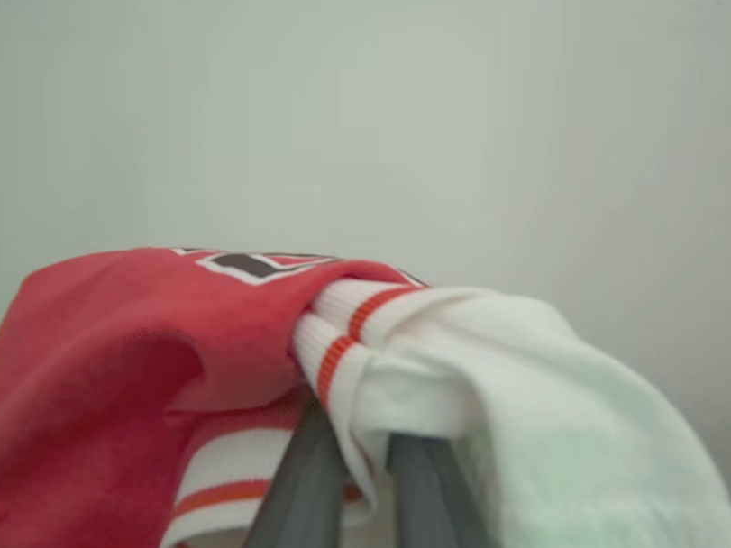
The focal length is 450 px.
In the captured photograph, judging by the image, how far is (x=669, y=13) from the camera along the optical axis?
571 mm

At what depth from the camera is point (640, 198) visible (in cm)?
63.0

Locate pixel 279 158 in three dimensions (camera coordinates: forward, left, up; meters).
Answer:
(0.646, 0.122, 0.163)

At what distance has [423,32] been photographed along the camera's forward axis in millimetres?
601

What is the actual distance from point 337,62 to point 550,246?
0.397 meters

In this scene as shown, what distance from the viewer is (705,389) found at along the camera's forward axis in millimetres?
695

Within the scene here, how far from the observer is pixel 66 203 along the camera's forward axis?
671 mm

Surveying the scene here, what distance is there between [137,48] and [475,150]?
47.9cm

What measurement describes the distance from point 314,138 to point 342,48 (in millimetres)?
120

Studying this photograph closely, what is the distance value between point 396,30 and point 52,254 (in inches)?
23.71

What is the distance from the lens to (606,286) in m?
0.666

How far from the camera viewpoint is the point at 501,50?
0.599m

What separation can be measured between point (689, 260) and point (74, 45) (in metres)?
0.929

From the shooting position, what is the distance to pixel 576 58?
0.594 m

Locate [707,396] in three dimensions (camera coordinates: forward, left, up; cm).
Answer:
(69.7, -57.4, -20.4)

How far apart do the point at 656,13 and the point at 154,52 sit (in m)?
0.662

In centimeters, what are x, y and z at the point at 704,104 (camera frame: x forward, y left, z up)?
(59.3, -46.0, 23.2)

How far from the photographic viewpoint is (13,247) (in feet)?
2.255
